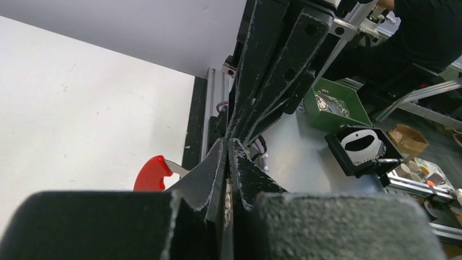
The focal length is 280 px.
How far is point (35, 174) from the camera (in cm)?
41.7
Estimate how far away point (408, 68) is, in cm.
165.9
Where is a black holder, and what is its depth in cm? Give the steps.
Pixel: (379, 166)
Endpoints: (343, 126), (388, 183)
Size in pixels = √((388 - 343)² + (183 - 126)²) = 73 px
Actual size ≈ 19.3 cm
Distance = focal length × actual size / size in pixels = 280 × 19.3 / 73 = 74.0 cm
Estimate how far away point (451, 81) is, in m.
2.720
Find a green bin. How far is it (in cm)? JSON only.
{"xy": [326, 120], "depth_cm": 78.7}
